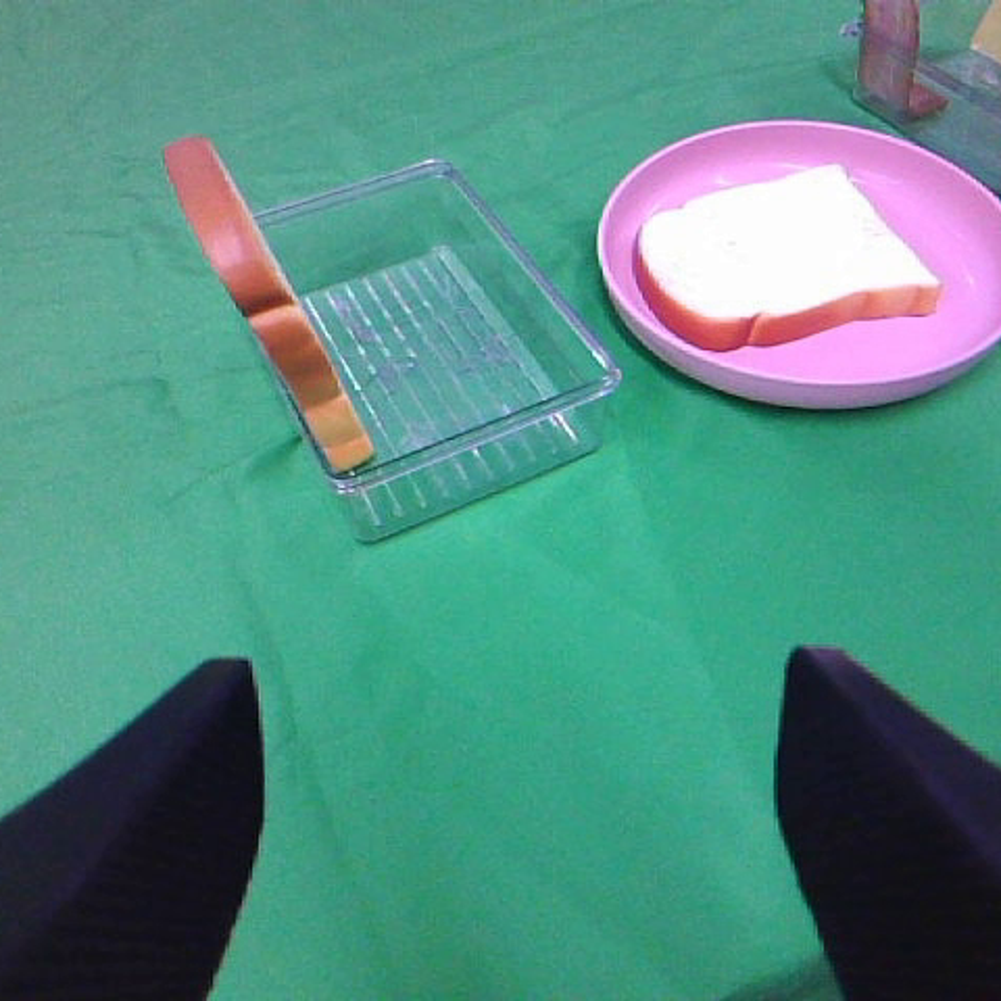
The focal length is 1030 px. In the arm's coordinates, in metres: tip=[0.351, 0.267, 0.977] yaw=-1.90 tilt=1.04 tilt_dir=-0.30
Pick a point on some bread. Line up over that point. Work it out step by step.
Bread: at (772, 261)
Where the gripper would land: below the picture
Gap right in the picture ≈ 0.125 m
Gap up in the picture ≈ 0.348 m
Picture right, in the arm's axes = (cos(yaw), sin(yaw)) = (cos(-1.90), sin(-1.90)) = (-0.323, -0.946)
Picture up, in the arm's axes = (-sin(yaw), cos(yaw)) = (0.946, -0.323)
Move = gap right × picture right + gap up × picture up = 0.125 × (-0.323, -0.946) + 0.348 × (0.946, -0.323) = (0.289, -0.231) m
Goal = tip + move = (0.351, 0.267) + (0.289, -0.231) = (0.640, 0.036) m
Length of the move = √(0.289² + (-0.231)²) = 0.370 m
Lined up before moving (within 0.02 m)? 0.370 ≥ 0.02, so no
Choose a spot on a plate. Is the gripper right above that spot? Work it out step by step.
Plate: at (864, 363)
Where the gripper would land: below the picture
Gap right in the picture ≈ 0.163 m
Gap up in the picture ≈ 0.292 m
Picture right, in the arm's axes = (cos(yaw), sin(yaw)) = (cos(-1.90), sin(-1.90)) = (-0.323, -0.946)
Picture up, in the arm's axes = (-sin(yaw), cos(yaw)) = (0.946, -0.323)
Move = gap right × picture right + gap up × picture up = 0.163 × (-0.323, -0.946) + 0.292 × (0.946, -0.323) = (0.224, -0.249) m
Goal = tip + move = (0.351, 0.267) + (0.224, -0.249) = (0.575, 0.018) m
Length of the move = √(0.224² + (-0.249)²) = 0.335 m
Lined up (within 0.02 m)? 0.335 ≥ 0.02, so no
